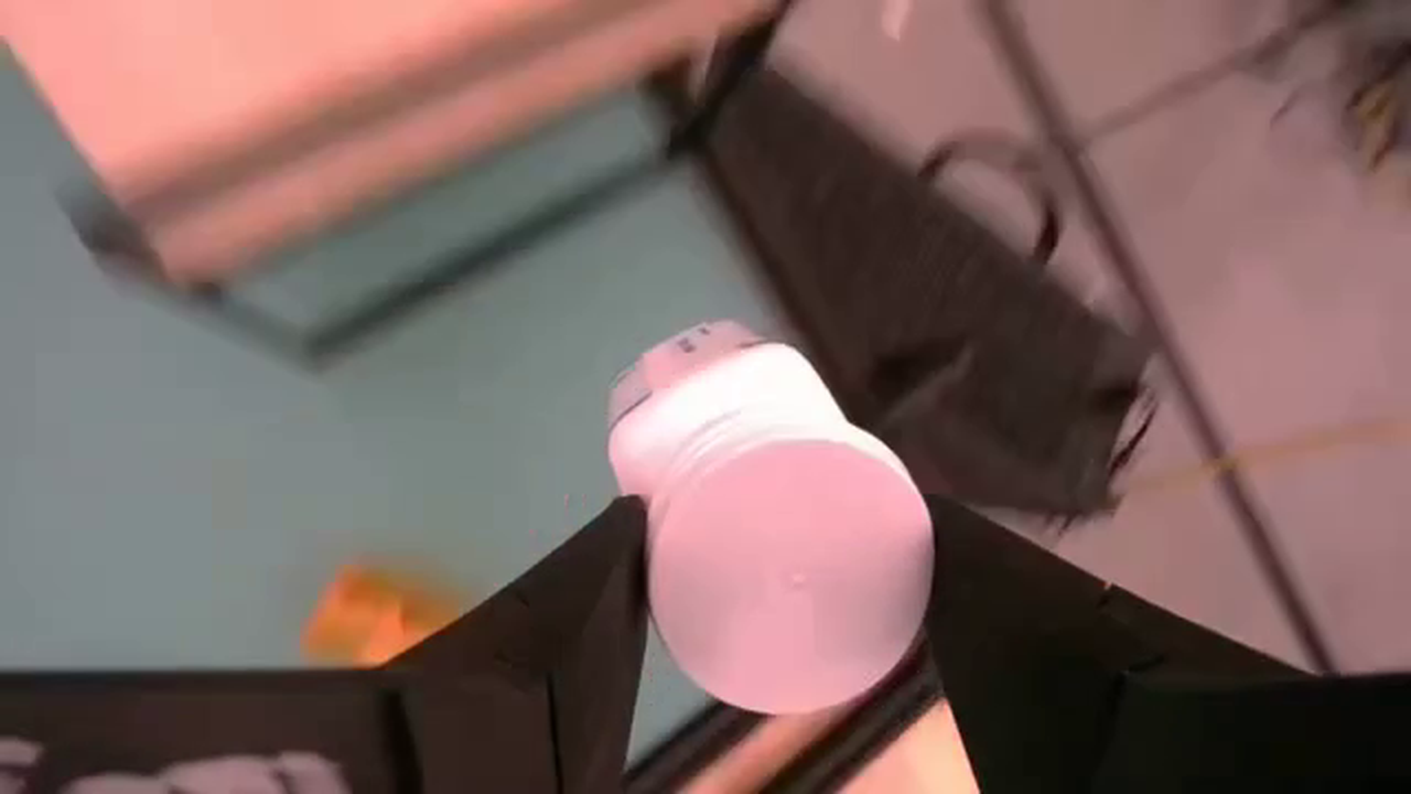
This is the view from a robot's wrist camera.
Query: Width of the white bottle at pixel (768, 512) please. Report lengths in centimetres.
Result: about 3.4 centimetres
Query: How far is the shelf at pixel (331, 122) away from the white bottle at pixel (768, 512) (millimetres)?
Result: about 168 millimetres
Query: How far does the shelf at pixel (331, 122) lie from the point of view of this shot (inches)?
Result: about 7.3 inches
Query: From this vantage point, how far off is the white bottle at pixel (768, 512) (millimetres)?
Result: about 89 millimetres
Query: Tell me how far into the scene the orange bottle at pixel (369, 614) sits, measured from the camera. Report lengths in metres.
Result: about 0.286 metres
